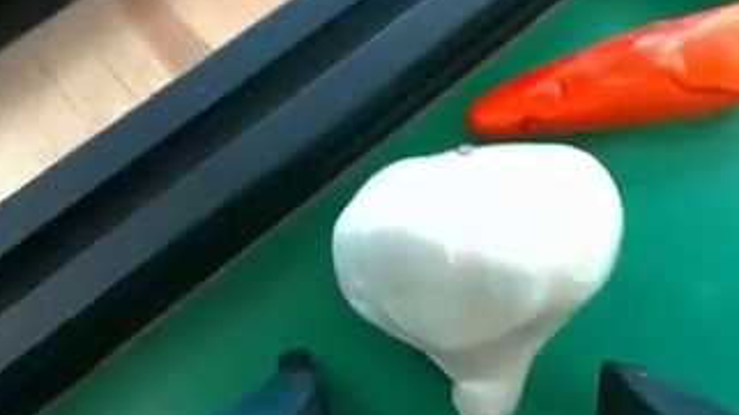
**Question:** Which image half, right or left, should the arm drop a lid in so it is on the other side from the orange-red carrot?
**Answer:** left

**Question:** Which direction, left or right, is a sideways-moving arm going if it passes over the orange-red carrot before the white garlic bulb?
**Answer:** left

